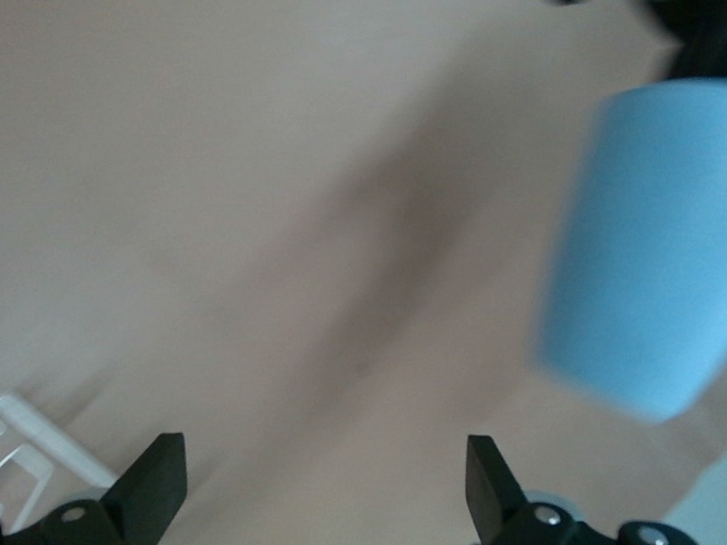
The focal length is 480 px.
camera to pixel column 532, row 161 distance pls
604 mm.
Am I right that pixel column 613, row 133 is closer to the camera than pixel column 475, row 342, or not?
Yes.
Which is the far one, the cup located at column 647, row 247 or pixel column 133, row 437?
Pixel column 133, row 437.
Please estimate how far pixel column 532, row 161 lies from pixel column 133, row 437.
582 mm.
Are the camera and pixel column 476, row 176 separated by more than 400 mm?
Yes.
Distance between pixel column 475, row 342 and the cup located at column 647, row 247 please
386 mm.
Does pixel column 299, row 420 lie beyond 1400 mm of the camera?
No.
how far between pixel column 476, row 176 and pixel column 299, row 420
369 mm.
